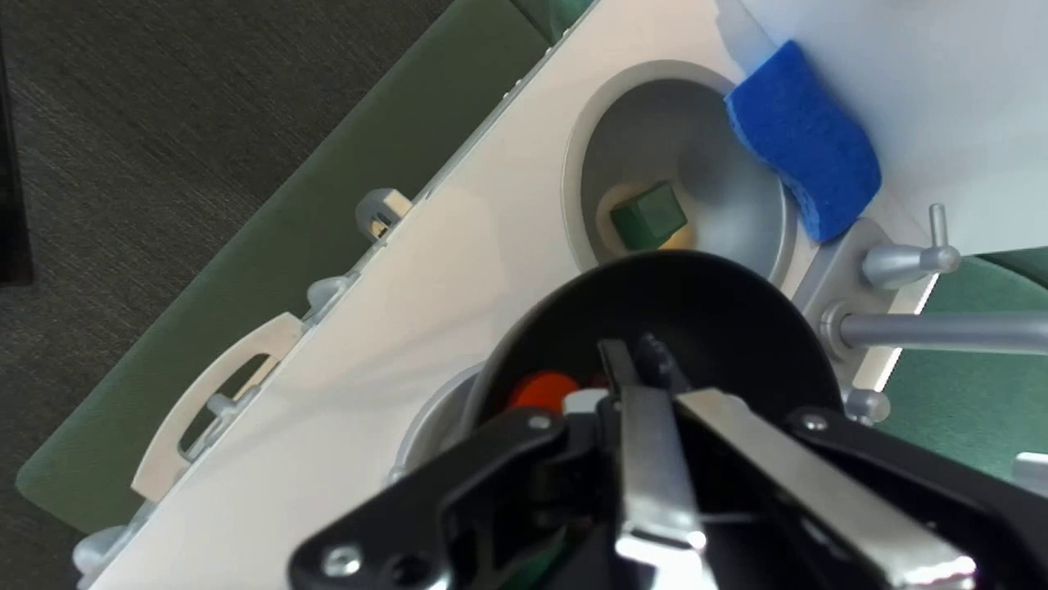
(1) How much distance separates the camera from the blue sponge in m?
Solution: About 0.354 m
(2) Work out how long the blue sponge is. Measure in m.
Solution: About 0.110 m
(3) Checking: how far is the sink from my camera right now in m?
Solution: About 0.392 m
